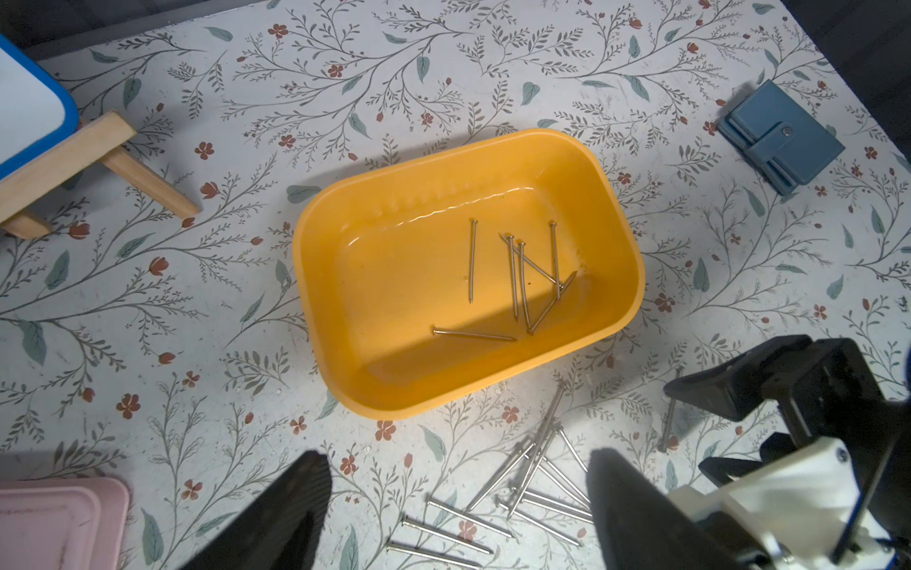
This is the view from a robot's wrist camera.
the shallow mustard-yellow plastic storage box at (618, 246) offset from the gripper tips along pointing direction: 17.4cm
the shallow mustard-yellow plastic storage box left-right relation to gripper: Right
